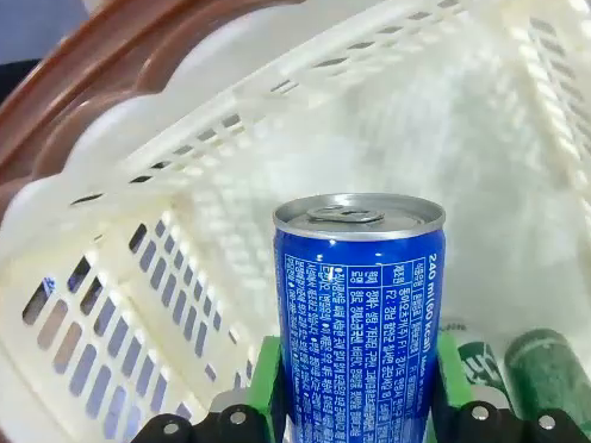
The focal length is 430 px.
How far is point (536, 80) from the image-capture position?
0.679 feet

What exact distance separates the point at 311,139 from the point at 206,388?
0.15m

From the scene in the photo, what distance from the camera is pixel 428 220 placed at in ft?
0.36

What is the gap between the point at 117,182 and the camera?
0.14 meters

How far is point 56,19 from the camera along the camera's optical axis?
119.3 cm

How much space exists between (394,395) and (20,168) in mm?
106

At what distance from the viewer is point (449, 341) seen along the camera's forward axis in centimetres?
12.9

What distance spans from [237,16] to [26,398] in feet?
0.47

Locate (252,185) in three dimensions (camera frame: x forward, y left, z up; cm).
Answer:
(27.0, 2.7, 2.3)

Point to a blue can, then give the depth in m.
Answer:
[360, 348], 0.107 m

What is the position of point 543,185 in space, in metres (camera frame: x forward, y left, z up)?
(0.233, -0.151, 0.023)

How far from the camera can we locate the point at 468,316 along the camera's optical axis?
0.26m

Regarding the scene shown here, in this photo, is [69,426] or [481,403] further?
[69,426]

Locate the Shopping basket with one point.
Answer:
[126, 182]

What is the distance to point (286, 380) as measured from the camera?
0.407ft

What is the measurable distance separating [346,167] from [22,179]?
20.5cm

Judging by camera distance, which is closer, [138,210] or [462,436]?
[462,436]

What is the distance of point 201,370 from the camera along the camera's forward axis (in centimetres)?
22.5

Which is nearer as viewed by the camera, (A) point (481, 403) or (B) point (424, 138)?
(A) point (481, 403)
